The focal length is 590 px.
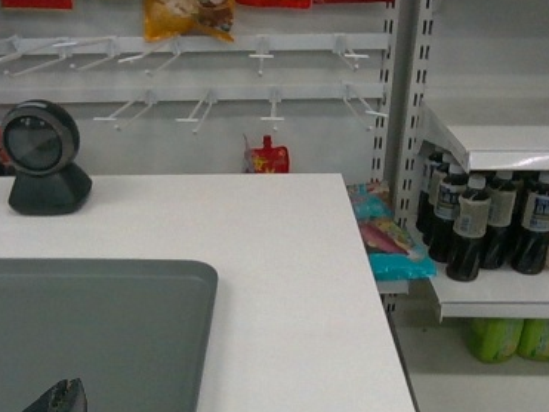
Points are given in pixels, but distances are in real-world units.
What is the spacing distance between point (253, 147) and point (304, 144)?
11.1 cm

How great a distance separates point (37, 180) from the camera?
73.3 cm

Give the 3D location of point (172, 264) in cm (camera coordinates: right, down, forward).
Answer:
(-10.4, 6.0, 60.1)

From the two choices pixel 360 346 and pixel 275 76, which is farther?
pixel 275 76

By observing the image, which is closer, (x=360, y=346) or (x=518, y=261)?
(x=360, y=346)

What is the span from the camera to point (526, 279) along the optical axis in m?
1.174

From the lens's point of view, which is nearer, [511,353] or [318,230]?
[318,230]

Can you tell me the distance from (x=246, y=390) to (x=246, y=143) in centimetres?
90.9

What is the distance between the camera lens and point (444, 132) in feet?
3.601

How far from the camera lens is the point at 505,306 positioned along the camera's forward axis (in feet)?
3.657

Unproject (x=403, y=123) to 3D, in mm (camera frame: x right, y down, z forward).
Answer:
(280, -178, 1321)

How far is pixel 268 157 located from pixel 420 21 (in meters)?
0.407

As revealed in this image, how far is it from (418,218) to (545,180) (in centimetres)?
29.9

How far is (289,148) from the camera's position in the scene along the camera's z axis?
1330mm

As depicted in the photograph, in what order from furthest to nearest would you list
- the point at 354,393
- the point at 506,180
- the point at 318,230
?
the point at 506,180 → the point at 318,230 → the point at 354,393

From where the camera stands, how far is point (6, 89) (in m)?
1.245

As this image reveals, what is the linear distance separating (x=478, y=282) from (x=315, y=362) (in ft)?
2.514

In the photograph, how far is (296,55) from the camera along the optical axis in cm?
124.1

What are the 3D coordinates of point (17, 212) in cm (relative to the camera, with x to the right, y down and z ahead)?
(-32.6, 0.9, 74.4)

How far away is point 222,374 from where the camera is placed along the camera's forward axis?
0.473 meters

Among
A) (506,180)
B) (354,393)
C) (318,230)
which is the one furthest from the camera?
(506,180)

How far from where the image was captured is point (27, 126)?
2.347ft

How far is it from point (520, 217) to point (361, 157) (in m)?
0.359
